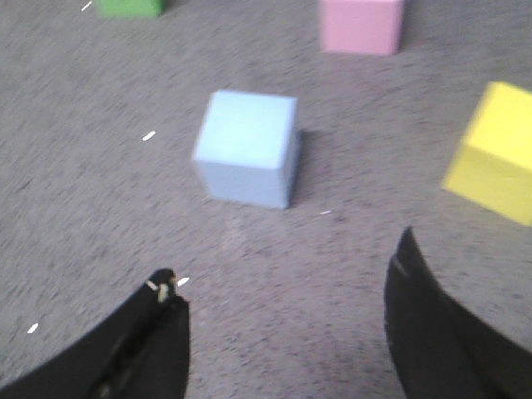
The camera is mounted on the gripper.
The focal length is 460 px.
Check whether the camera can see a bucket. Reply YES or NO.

NO

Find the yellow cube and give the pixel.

column 518, row 153

